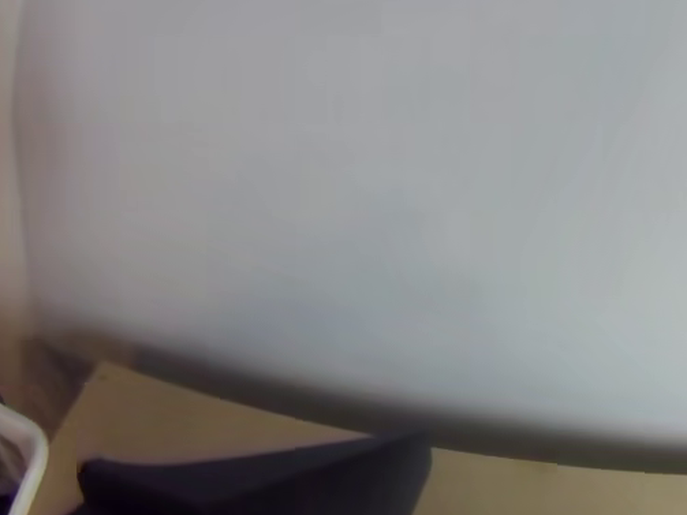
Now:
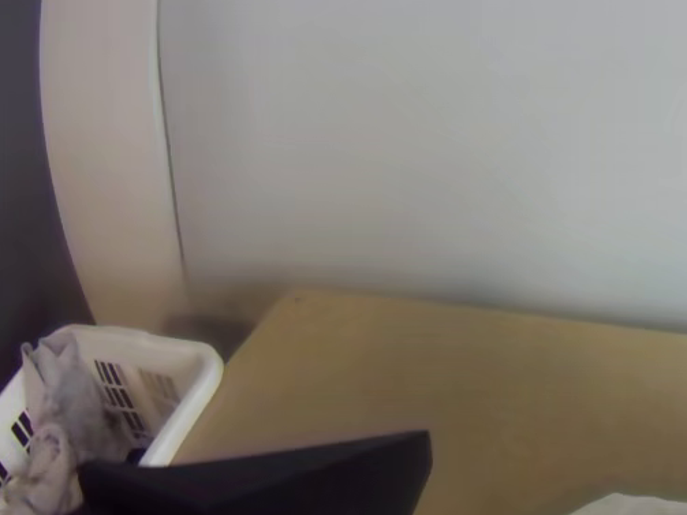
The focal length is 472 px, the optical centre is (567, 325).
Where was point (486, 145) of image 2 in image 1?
[253, 241]
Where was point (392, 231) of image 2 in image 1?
[184, 306]
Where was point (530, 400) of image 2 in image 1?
hidden
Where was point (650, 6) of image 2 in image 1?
[409, 106]
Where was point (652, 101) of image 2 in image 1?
[403, 210]
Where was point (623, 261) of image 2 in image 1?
[381, 355]
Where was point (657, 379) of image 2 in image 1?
hidden
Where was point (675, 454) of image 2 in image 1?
out of view
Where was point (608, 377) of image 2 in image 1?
hidden
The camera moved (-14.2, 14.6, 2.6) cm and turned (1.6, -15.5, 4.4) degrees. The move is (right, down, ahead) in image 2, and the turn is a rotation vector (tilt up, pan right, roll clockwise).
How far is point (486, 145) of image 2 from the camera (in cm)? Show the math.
Same point in image 1: (253, 241)
Lens distortion: too large to triangulate
Estimated depth ~ 50.7 cm
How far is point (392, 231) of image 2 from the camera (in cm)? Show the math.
Same point in image 1: (184, 306)
Lens distortion: too large to triangulate
Estimated depth ~ 57.4 cm
